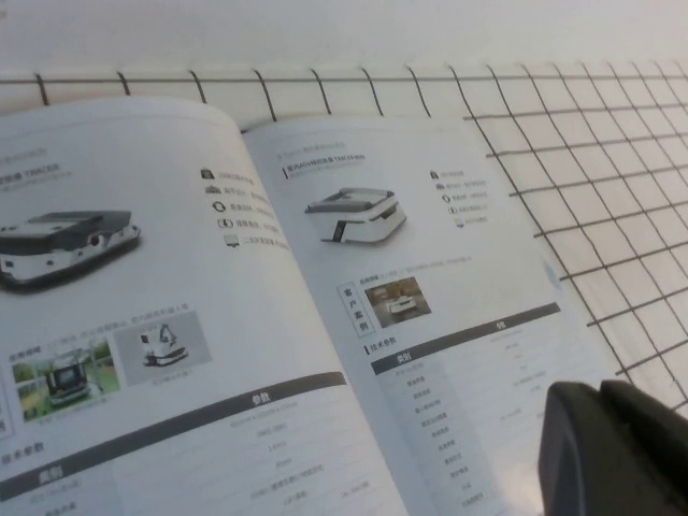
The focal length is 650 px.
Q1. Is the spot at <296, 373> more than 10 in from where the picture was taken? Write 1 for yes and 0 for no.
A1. 1

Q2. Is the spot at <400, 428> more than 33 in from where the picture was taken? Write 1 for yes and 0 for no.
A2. 0

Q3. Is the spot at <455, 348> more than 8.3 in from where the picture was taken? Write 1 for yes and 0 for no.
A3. 1

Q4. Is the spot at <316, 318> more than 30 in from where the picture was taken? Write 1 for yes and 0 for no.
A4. 0

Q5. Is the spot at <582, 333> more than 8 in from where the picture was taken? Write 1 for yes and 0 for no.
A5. 1

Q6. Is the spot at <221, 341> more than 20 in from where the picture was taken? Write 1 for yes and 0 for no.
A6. 0

